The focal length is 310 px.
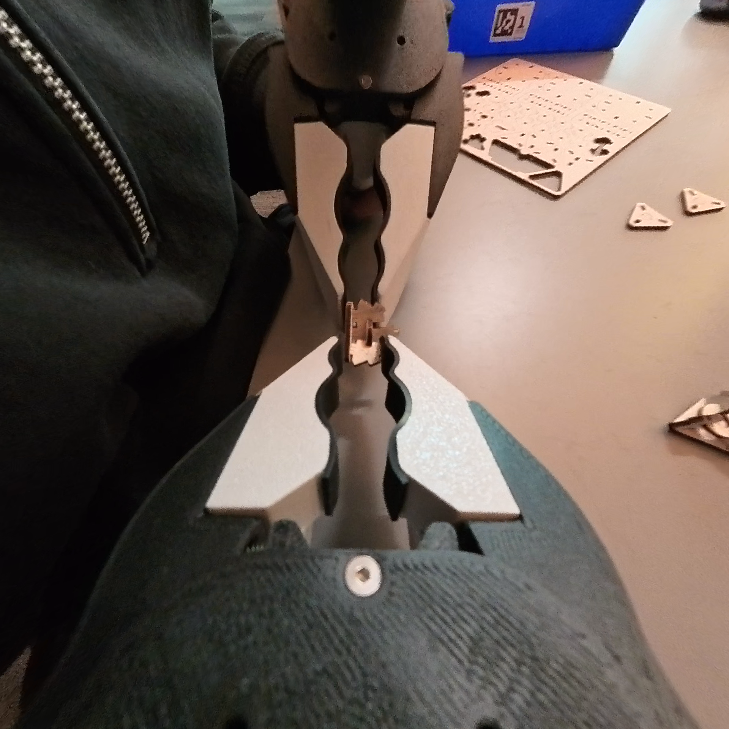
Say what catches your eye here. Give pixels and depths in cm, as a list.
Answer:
- dark zipped jacket (98, 197): 10.0 cm
- assembly (365, 335): 15.3 cm
- punched wooden sheet (564, 130): 28.6 cm

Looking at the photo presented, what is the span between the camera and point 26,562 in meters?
0.089

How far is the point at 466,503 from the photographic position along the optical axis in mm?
65

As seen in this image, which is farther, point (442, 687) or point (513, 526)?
point (513, 526)

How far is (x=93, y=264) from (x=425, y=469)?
0.126 m

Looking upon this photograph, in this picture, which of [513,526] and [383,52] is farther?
[383,52]

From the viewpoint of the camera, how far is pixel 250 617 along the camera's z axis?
4.5 centimetres

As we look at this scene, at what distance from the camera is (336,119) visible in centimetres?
14.7

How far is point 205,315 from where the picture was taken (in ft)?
0.515

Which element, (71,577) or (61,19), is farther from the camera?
(71,577)

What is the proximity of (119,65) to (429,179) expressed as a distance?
0.410ft

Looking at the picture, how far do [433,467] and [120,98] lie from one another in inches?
6.41

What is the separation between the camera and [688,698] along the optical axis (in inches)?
4.55

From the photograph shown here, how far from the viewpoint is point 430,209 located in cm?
14.6

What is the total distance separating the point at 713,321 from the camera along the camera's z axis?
19.0cm

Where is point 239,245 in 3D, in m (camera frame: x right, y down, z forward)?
(-0.082, -0.078, 0.200)

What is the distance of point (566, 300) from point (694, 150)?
0.734ft

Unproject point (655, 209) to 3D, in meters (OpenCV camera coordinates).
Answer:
(0.226, -0.121, 0.238)
